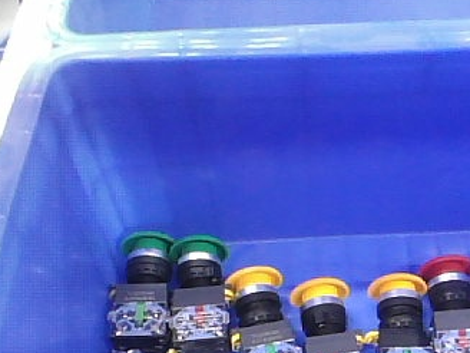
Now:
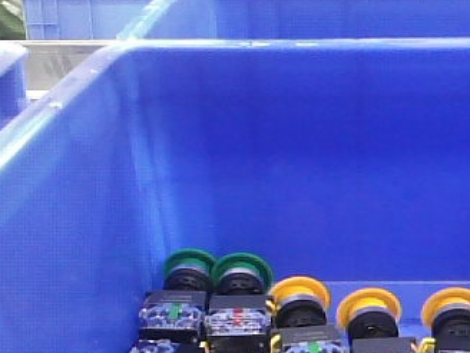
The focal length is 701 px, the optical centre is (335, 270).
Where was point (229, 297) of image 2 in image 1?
[190, 291]
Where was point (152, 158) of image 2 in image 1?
[97, 157]
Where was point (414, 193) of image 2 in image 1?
[362, 170]
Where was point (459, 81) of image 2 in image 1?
[405, 80]
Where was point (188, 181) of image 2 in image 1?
[136, 170]
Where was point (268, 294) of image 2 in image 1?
[226, 283]
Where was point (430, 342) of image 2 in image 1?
[374, 334]
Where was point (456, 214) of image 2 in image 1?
[402, 185]
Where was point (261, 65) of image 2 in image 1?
[199, 72]
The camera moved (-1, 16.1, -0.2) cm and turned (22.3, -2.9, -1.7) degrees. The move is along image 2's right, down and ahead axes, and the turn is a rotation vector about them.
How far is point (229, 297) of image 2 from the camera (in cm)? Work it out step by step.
Same point in image 1: (190, 291)
Lens distortion: small
Without the rotation = (190, 291) rotated by (-22.3, 2.9, 1.7) degrees = (211, 576)
Disparity in y = 576 - 297 = 279 px
Pixels from centre = 576 - 270 = 306 px
Depth = (focal length × move down - pixels from centre × move ahead) / disparity = (701 × 16.1 - 306 × (-0.2)) / 279 = (11286.1 - (-61.2)) / 279 = 11347.3 / 279 = 40.7 cm
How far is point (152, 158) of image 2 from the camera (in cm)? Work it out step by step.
Same point in image 1: (97, 157)
Lens distortion: small
Without the rotation = (97, 157) rotated by (-22.3, 2.9, 1.7) degrees = (133, 427)
Disparity in y = 427 - 158 = 269 px
Pixels from centre = 427 - 270 = 157 px
Depth = (focal length × move down - pixels from centre × move ahead) / disparity = (701 × 16.1 - 157 × (-0.2)) / 269 = (11286.1 - (-31.4)) / 269 = 11317.5 / 269 = 42.1 cm
